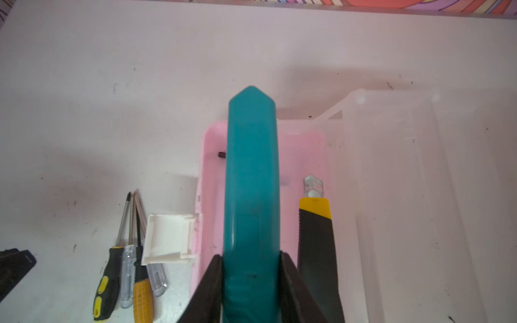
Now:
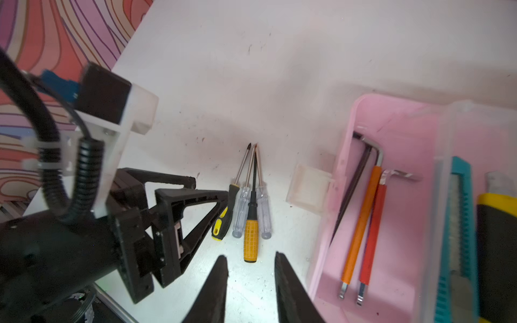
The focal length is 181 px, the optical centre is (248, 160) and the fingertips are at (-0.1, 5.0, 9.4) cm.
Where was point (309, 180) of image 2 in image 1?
[171, 227]
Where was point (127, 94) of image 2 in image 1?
out of view
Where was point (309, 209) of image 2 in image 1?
[174, 259]
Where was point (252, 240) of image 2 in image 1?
[142, 306]
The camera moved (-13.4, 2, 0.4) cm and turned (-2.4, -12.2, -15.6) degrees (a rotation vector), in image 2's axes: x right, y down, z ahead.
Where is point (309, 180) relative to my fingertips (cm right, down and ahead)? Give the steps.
Match in image 1: (171, 227)
Lens distortion: small
Without the rotation = (171, 227) rotated by (2.4, 12.2, 15.6) degrees = (201, 198)
Disparity in x = 201 - 309 = -108 px
Pixels from centre = 201 - 248 = -47 px
Depth = (focal length * move right - pixels from centre * move ahead) / disparity = (181 * (-13.4) - (-47) * 0.4) / (-108) = (-2425.4 - (-18.8)) / (-108) = -2406.6 / (-108) = 22.3 cm
Right of the camera: about 7.6 cm
Down from the camera: about 2.3 cm
Offset = (right, down, depth) - fingertips = (7.6, 2.3, 22.3) - (-0.1, 5.0, 9.4) = (7.7, -2.7, 12.9) cm
Would the fingertips close on that exact spot? no
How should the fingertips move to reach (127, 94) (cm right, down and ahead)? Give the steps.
Match in image 1: out of view, so can't triangulate
Depth: about 12.5 cm
Right of the camera: about -8.3 cm
Down from the camera: about -4.3 cm
Offset = (right, down, depth) - fingertips = (-8.3, -4.3, 12.5) - (-0.1, 5.0, 9.4) = (-8.2, -9.3, 3.1) cm
Would the fingertips close on that exact spot? no
